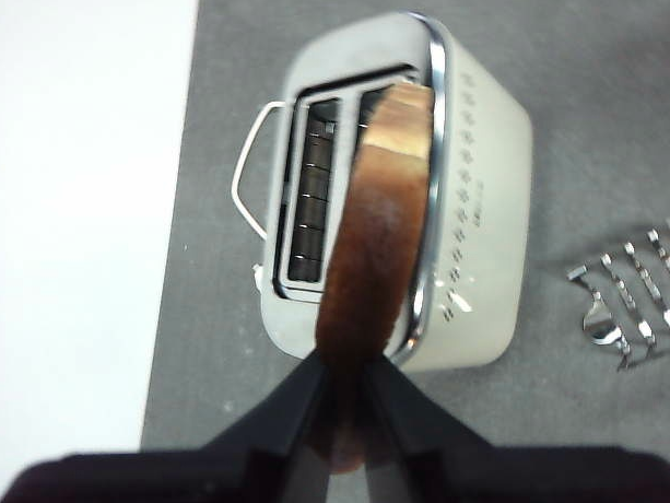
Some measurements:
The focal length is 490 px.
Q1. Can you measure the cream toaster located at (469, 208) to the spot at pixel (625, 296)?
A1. 0.161 m

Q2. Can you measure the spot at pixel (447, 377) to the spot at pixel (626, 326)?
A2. 0.164 m

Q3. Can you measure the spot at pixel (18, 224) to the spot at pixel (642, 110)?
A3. 0.718 m

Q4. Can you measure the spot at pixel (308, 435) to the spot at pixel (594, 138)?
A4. 0.425 m

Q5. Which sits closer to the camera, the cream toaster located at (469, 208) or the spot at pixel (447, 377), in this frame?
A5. the cream toaster located at (469, 208)

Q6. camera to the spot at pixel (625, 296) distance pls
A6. 0.389 m

